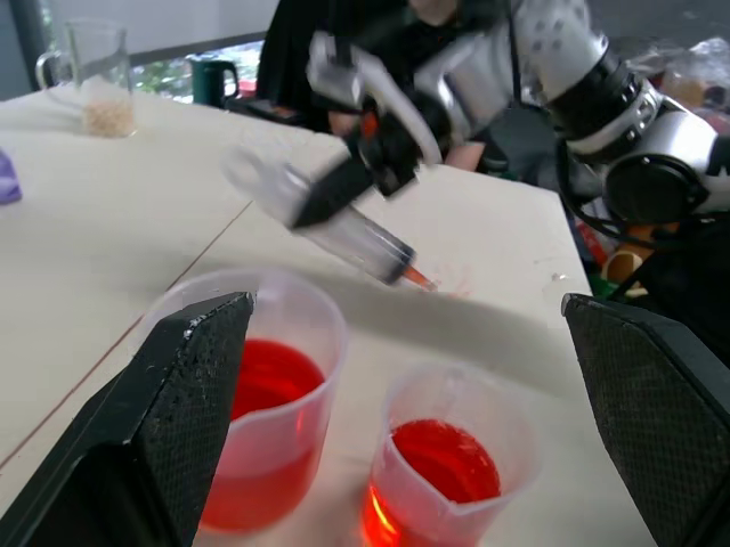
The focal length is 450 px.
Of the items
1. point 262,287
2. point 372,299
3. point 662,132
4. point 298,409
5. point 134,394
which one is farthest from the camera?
point 372,299

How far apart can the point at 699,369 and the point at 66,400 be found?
0.310 metres

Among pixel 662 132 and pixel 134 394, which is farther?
pixel 662 132

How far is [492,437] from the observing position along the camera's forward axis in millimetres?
235

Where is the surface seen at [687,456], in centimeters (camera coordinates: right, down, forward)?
(4.6, 2.6, 6.4)

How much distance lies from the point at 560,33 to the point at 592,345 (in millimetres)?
260

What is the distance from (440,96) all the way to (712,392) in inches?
9.27

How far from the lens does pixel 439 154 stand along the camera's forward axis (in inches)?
10.86

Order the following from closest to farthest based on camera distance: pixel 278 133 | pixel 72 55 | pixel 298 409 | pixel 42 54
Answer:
pixel 298 409
pixel 72 55
pixel 278 133
pixel 42 54

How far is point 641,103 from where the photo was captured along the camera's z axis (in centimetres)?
29.8

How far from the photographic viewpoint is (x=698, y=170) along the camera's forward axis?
0.287 metres

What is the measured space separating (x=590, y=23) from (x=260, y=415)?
0.987ft

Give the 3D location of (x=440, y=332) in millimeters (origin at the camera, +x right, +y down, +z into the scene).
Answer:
(61, 46, 372)

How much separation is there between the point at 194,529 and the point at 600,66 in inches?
12.99

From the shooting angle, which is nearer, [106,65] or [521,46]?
[521,46]

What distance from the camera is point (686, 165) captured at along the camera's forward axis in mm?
286

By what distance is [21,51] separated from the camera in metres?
0.772

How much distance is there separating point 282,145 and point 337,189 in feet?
1.265

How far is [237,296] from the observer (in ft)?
0.311

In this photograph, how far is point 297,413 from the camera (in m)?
0.187

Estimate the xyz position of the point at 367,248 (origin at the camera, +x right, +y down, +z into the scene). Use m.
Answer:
(0.001, -0.019, 0.313)

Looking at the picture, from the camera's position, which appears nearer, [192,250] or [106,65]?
[192,250]

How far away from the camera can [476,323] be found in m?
0.392
